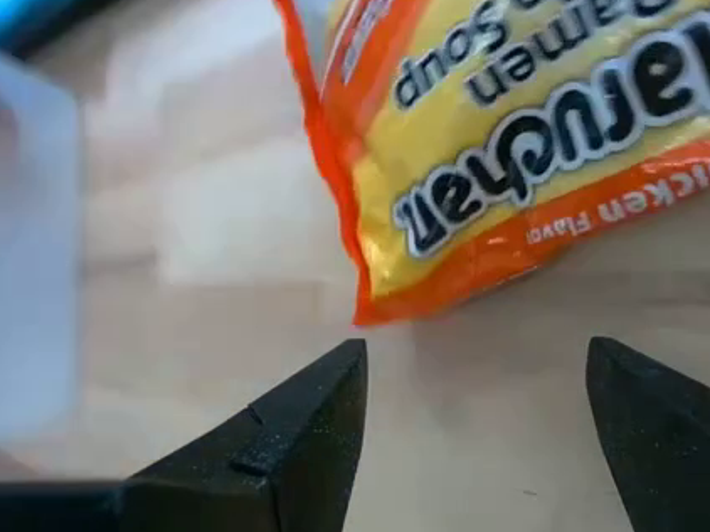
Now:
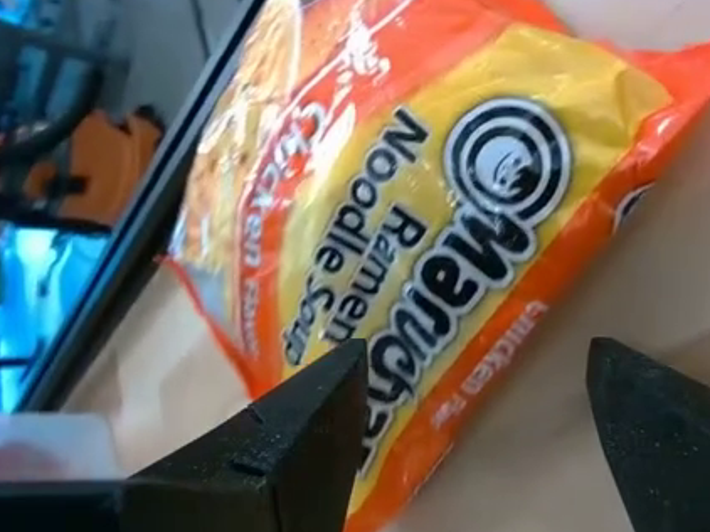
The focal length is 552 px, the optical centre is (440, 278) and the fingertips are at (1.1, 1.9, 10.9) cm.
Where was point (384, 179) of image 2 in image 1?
out of view
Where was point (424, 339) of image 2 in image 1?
[587, 136]
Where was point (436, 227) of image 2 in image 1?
[688, 6]
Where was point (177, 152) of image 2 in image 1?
out of view
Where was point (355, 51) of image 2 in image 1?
out of view
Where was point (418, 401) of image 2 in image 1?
[526, 205]
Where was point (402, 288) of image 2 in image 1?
[597, 66]
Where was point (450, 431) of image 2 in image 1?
[548, 251]
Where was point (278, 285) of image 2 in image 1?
out of view
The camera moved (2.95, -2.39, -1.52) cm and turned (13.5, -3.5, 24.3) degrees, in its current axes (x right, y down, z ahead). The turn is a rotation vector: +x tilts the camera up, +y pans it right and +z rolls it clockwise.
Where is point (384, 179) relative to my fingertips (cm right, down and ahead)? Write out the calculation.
Match in image 1: out of view, so can't triangulate
Depth ≈ 11.2 cm
Right of the camera = (x − centre x) × depth / focal length = (384 − 440) × 11.2 / 552 = -1.1 cm
Down from the camera = (y − centre y) × depth / focal length = (179 − 278) × 11.2 / 552 = -2.0 cm
From the fingertips = (right, down, depth) − fingertips = (-1.1, -2.0, 11.2) − (1.1, 1.9, 10.9) = (-2.2, -3.9, 0.3) cm
Between the fingers? no
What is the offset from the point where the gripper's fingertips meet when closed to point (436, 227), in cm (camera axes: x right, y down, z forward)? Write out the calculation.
Match in image 1: (688, 6)
Lens distortion: small
Without the rotation = (688, 6) rotated by (-13.5, 3.5, -24.3) degrees = (602, 70)
Shift in x = 602 − 436 = 166 px
Pixels from centre = 602 − 440 = 162 px
Depth = (focal length × move right − pixels from centre × move ahead) / shift = (552 × 2.95 − 162 × (-1.52)) / 166 = (1628.4 − (-246.24)) / 166 = 1874.64 / 166 = 11.3 cm
Right of the camera = (x − centre x) × depth / focal length = (436 − 440) × 11.3 / 552 = -0.1 cm
Down from the camera = (y − centre y) × depth / focal length = (227 − 278) × 11.3 / 552 = -1.0 cm
From the fingertips = (right, down, depth) − fingertips = (-0.1, -1.0, 11.3) − (1.1, 1.9, 10.9) = (-1.2, -2.9, 0.4) cm
Between the fingers? no
